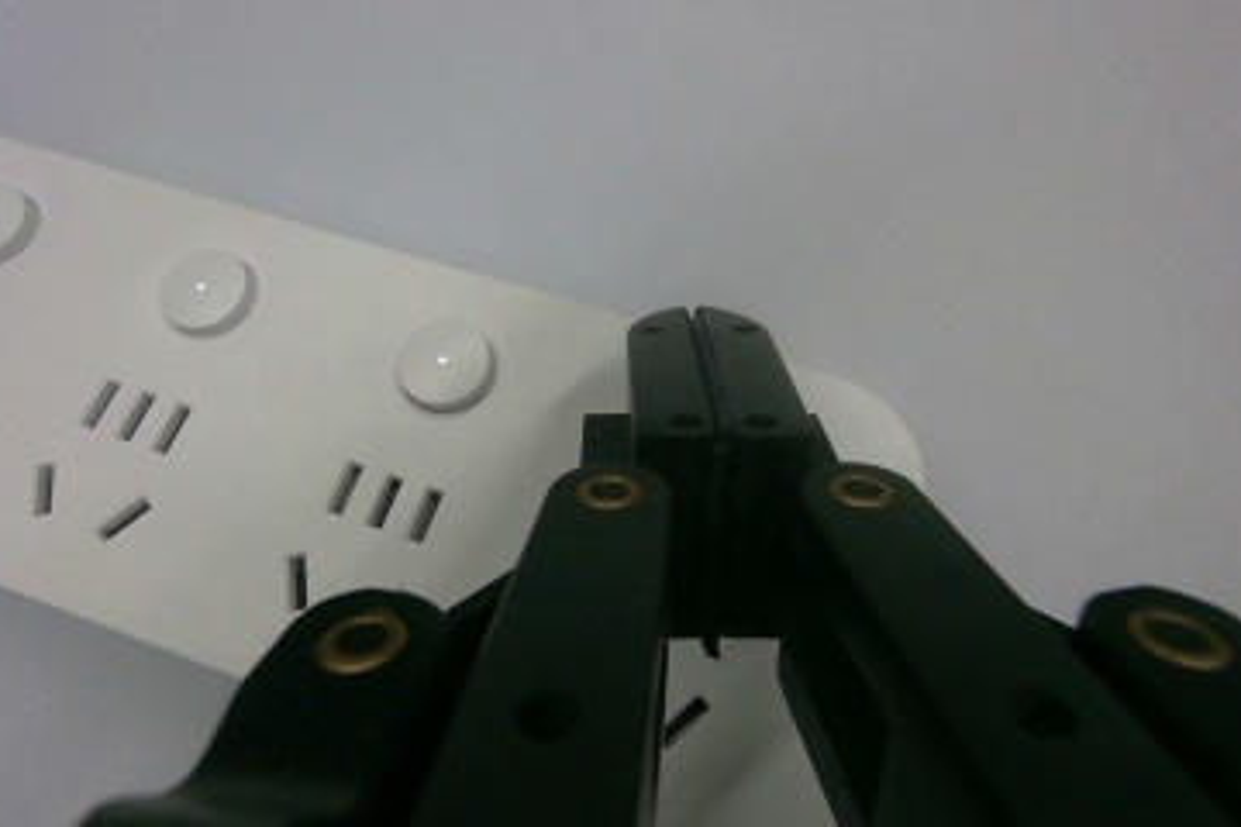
1. If I put my fingers on the right side of the white power strip, from the camera's view, are they between the white power strip and the round button at (x=442, y=363)?
(A) no
(B) yes
B
2. For a viewer looking at a mirror reflection of this photo, which item sits on the right-hand side, the round button at (x=442, y=363) or the white power strip?
(A) the round button
(B) the white power strip
B
